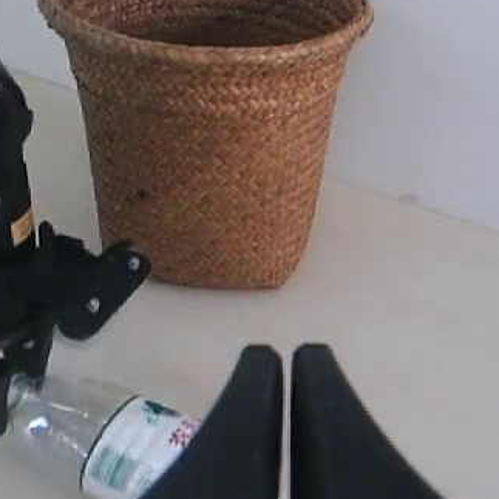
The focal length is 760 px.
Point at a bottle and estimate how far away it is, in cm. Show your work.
Location: (108, 437)
Edges: (72, 479), (114, 385)
Span in the image = sqrt((114 - 72)**2 + (479 - 385)**2) = 103 px
Real span ~ 6.6 cm
Distance from the camera = focal length * real span / span in the image = 760 * 6.6 / 103 = 48.7 cm
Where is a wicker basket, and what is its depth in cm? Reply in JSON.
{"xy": [209, 51], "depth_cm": 50.0}
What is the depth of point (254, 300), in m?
0.654
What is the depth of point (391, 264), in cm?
70.4
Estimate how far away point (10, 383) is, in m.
0.476
